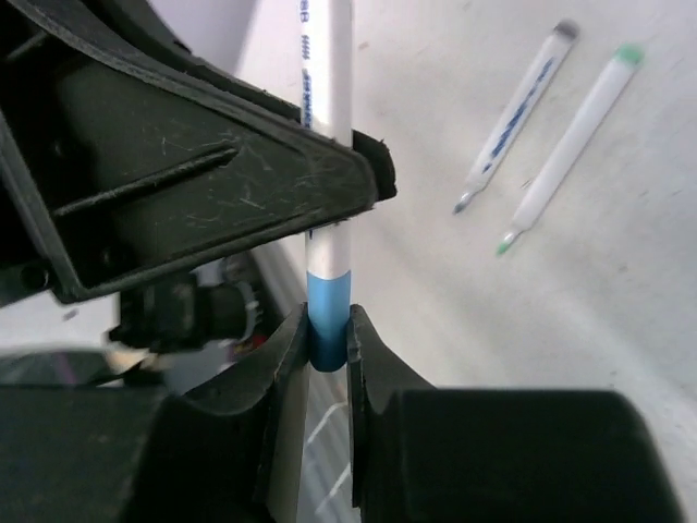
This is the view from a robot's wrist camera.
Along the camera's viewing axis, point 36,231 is 4.5 in out.
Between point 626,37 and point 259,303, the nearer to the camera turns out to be point 626,37.
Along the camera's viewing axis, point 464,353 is 10.3 in out.
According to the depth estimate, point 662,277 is 7.0 in from the camera.
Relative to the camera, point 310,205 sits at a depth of 4.1 in.
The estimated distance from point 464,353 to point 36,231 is 8.7 in.
